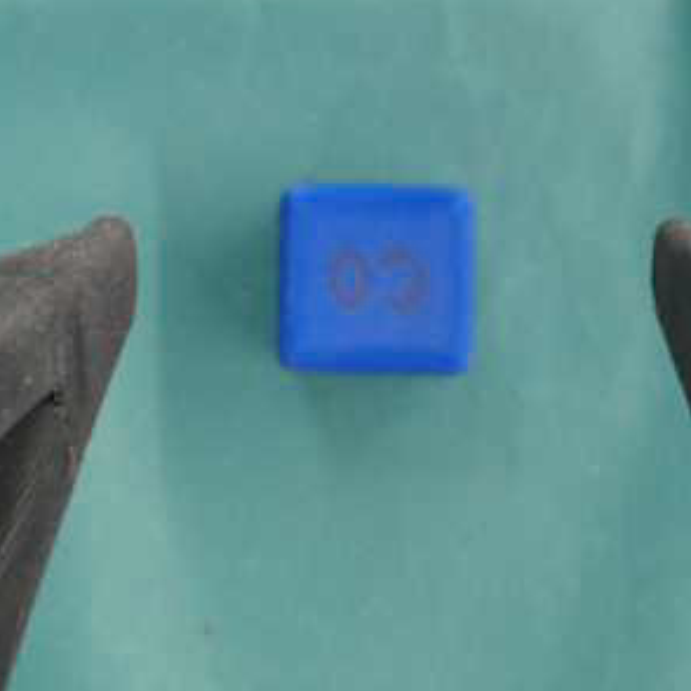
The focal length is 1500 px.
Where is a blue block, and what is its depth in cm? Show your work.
Pixel: (377, 280)
Edges: (278, 279), (473, 279)
Span in the image = 473 - 278 = 195 px
Real span ~ 3.9 cm
Depth = focal length * real span / span in the image = 1500 * 3.9 / 195 = 30.0 cm
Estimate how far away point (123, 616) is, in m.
0.340
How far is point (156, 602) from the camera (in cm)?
34.0
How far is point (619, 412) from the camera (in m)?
0.344
